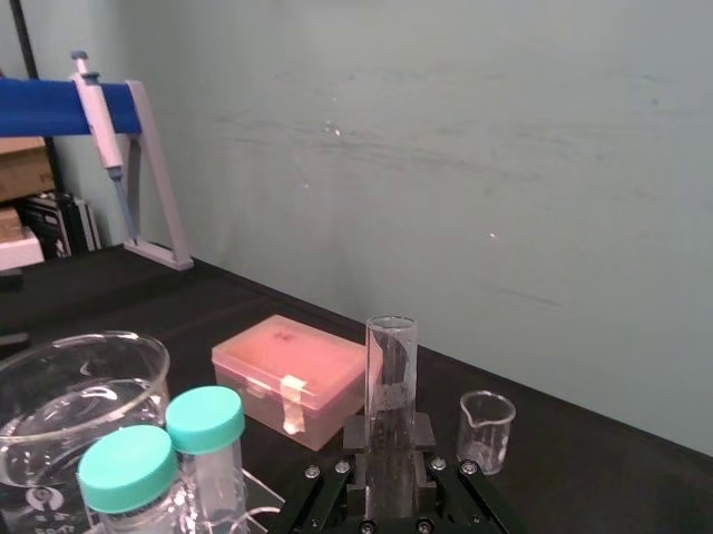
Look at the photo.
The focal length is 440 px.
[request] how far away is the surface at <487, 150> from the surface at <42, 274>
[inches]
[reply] 27.6 in
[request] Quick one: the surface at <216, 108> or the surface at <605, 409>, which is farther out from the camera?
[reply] the surface at <216, 108>
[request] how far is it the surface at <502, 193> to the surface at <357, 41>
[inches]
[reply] 14.2 in
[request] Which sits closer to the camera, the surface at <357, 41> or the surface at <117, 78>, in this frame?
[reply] the surface at <357, 41>
